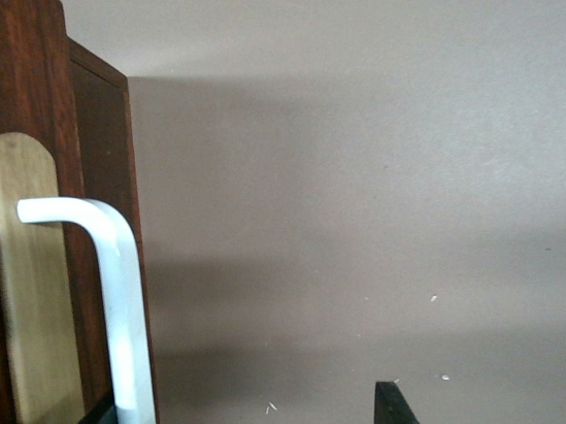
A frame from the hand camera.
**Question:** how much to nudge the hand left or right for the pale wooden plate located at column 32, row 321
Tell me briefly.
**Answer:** About 3 inches left, I think.

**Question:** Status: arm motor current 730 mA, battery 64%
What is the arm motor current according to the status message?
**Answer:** The arm motor current is 730 mA.

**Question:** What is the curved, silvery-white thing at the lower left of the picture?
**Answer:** It looks like a handle.

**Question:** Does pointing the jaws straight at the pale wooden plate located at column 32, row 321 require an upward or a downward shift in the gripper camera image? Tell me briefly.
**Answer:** Move up in the image.

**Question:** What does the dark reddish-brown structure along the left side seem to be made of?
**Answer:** It seems to be made of wood.

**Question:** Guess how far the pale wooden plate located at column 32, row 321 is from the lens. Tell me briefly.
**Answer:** Estimated at 5 inches.

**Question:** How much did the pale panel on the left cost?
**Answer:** Can't tell from the photo.

